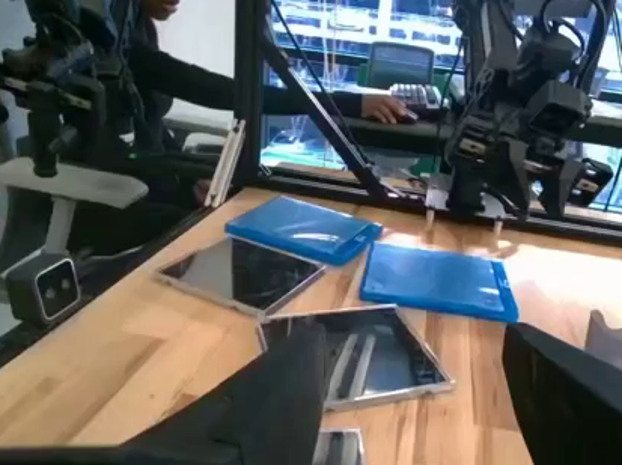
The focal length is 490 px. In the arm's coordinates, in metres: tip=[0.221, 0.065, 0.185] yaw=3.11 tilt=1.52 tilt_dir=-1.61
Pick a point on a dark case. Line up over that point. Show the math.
Dark case: pixel (359, 354)
Going straight down, the gripper lands: below the picture
Gap right in the picture ~ -0.001 m
Gap up in the picture ~ 0.265 m
Picture right, in the arm's axes = (cos(yaw), sin(yaw)) = (cos(3.11), sin(3.11)) = (-1.000, 0.032)
Picture up, in the arm's axes = (-sin(yaw), cos(yaw)) = (-0.032, -1.000)
Move = gap right * picture right + gap up * picture up = -0.001 * (-1.000, 0.032) + 0.265 * (-0.032, -1.000) = (-0.007, -0.265) m
Target = tip + move = (0.221, 0.065) + (-0.007, -0.265) = (0.214, -0.200) m
Length of the move = sqrt((-0.007)**2 + (-0.265)**2) = 0.265 m
Lined up before the move (within 0.02 m)? 0.265 >= 0.02, so no
